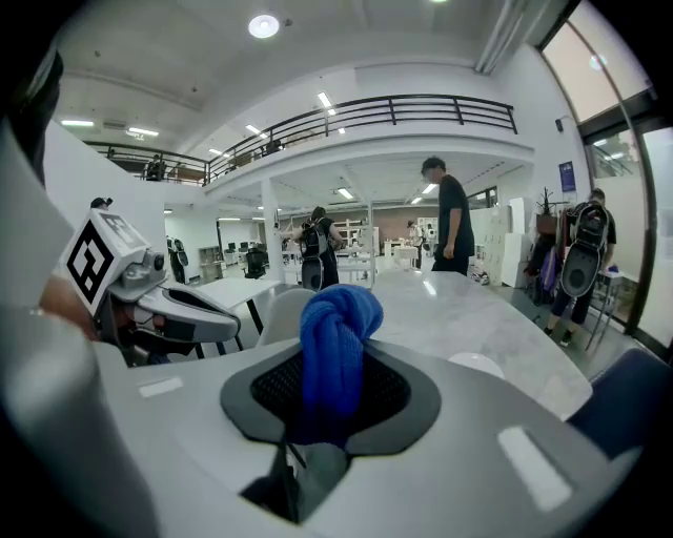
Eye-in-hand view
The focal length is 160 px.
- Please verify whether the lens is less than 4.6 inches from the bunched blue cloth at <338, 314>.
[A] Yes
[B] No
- [A]
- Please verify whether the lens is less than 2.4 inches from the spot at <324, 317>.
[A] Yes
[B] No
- [B]
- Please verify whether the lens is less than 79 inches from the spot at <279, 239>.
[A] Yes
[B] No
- [B]
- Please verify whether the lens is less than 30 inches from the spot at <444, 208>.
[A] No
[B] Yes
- [A]
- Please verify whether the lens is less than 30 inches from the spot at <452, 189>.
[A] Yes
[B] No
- [B]
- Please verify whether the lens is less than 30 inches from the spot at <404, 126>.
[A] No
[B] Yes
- [A]
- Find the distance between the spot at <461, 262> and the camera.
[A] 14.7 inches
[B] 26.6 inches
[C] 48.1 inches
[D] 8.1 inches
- [C]
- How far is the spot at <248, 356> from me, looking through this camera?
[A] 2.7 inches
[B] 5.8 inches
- [A]
